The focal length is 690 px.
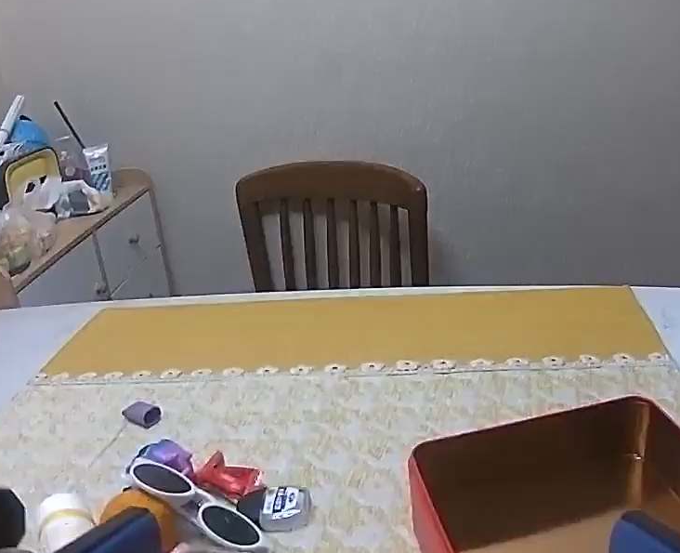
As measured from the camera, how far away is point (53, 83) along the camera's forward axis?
1467 mm

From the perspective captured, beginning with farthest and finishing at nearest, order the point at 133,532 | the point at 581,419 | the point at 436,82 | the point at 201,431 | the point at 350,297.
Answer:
the point at 436,82, the point at 350,297, the point at 201,431, the point at 581,419, the point at 133,532

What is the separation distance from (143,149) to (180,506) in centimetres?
119.9

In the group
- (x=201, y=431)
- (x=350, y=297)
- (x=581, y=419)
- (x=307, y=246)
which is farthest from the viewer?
(x=307, y=246)

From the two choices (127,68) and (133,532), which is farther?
(127,68)

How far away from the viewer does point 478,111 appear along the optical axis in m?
1.389

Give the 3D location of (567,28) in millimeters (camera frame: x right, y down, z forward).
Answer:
(450, -516, 1297)

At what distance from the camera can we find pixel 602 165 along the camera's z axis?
1.388 metres

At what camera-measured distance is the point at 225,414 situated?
0.621 meters

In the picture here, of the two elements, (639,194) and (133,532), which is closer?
(133,532)

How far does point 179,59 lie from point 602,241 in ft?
3.283

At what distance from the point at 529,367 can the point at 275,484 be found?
265 millimetres

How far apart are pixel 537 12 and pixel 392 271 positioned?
61.5cm

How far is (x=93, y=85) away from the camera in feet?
4.804

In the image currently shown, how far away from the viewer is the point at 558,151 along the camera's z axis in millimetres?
1394

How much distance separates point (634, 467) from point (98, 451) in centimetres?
45.6

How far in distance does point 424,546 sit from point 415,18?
3.804ft

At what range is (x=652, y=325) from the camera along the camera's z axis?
675 millimetres

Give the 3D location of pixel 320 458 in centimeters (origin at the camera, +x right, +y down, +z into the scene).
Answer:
(-1.6, 14.5, 54.1)

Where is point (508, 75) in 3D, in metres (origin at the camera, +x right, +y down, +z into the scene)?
(0.337, -0.417, 1.352)

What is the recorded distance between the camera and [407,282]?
1402mm

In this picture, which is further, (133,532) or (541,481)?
(541,481)

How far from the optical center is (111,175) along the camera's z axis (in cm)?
147.9
